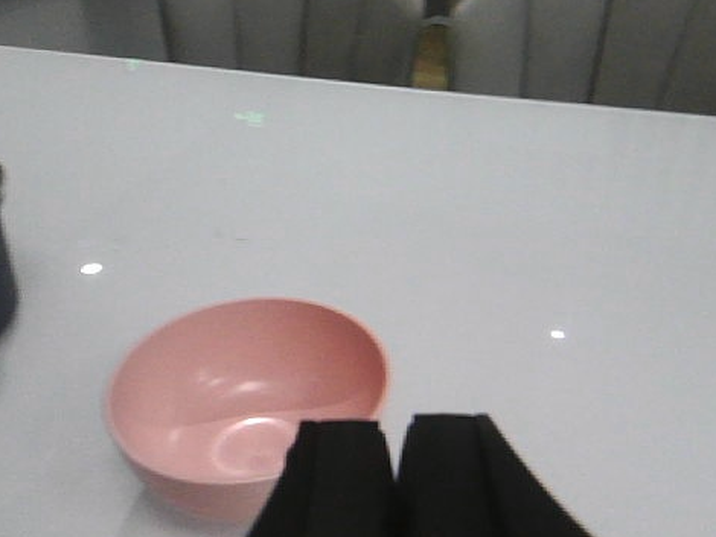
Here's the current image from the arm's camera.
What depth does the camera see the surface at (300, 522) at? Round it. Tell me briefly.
0.09 metres or so.
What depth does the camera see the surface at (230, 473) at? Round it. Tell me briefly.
0.37 metres or so.
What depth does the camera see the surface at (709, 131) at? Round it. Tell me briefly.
0.78 metres or so.
